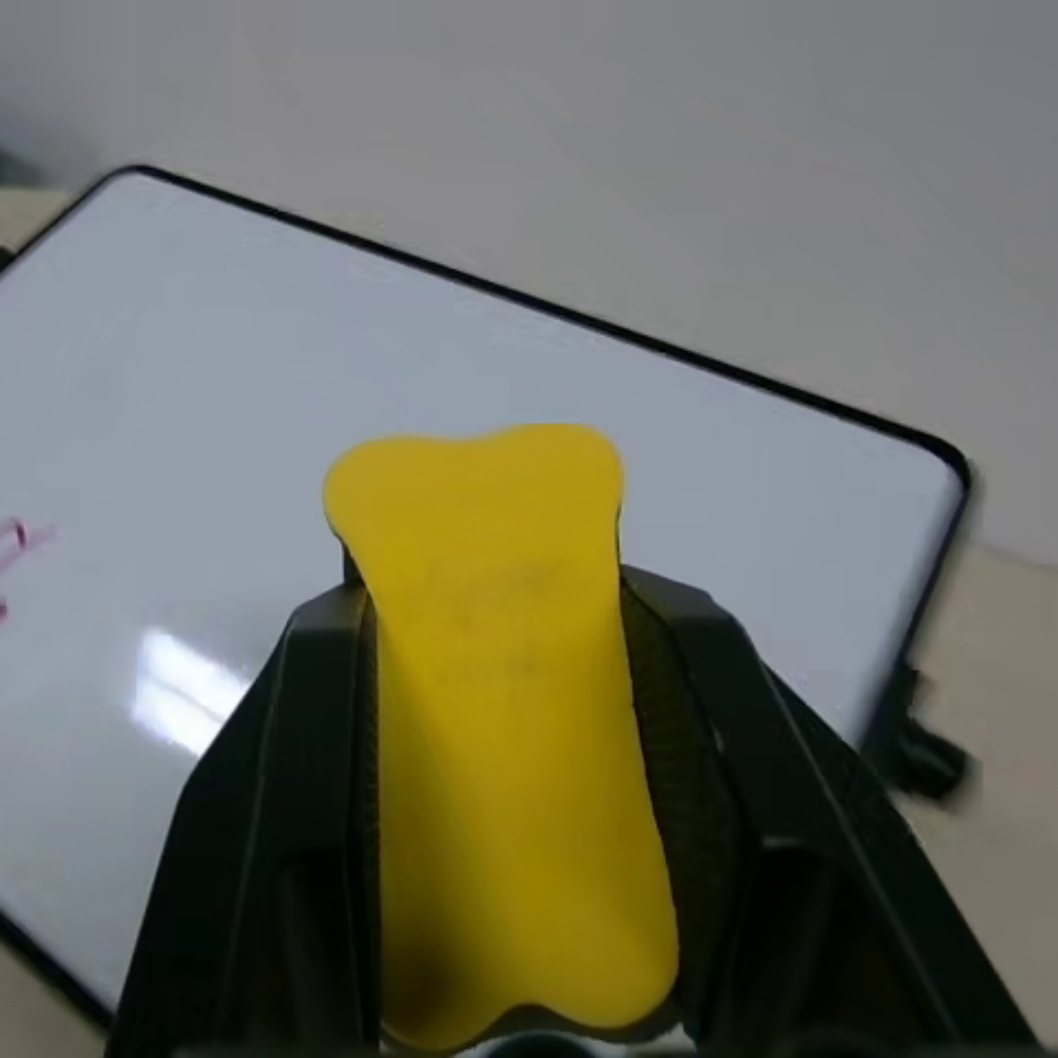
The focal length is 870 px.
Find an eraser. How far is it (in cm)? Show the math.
Position in the image: (505, 708)
Edges: (469, 437), (534, 1004)
Size in pixels = √((534 − 469)² + (1004 − 437)²) = 571 px
Real size ≈ 6.2 cm
Depth = focal length × real size / size in pixels = 870 × 6.2 / 571 = 9.4 cm
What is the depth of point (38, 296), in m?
0.273
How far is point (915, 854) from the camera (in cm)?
6.2
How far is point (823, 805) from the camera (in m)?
0.063
